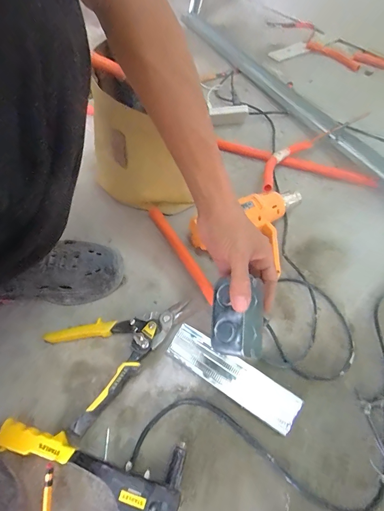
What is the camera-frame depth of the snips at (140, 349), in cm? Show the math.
Edge pixels: (184, 302), (63, 443)
Physical size across the view ≈ 29.2 cm
Size in the image = √((184 - 63)² + (443 - 302)²) = 186 px
Focal length ≈ 290 px
Depth = focal length · physical size / size in the image = 290 · 29.2 / 186 = 45.5 cm
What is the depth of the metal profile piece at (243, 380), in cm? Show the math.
Edge pixels: (174, 335), (294, 420)
Physical size across the view ≈ 21.8 cm
Size in the image = √((294 - 174)² + (420 - 335)²) = 147 px
Depth = focal length · physical size / size in the image = 290 · 21.8 / 147 = 43.0 cm
